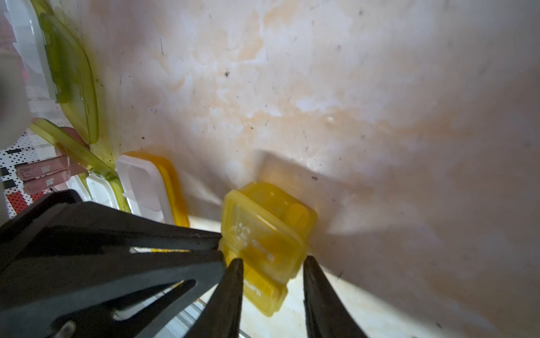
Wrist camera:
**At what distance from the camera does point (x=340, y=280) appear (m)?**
About 0.099 m.

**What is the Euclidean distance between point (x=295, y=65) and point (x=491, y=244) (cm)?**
About 9.0 cm.

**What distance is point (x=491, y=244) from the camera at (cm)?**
That's 6.2 cm.

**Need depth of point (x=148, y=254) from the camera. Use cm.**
Around 8.9 cm.

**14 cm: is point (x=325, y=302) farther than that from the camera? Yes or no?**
no

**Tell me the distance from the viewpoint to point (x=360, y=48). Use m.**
Approximately 0.065 m.

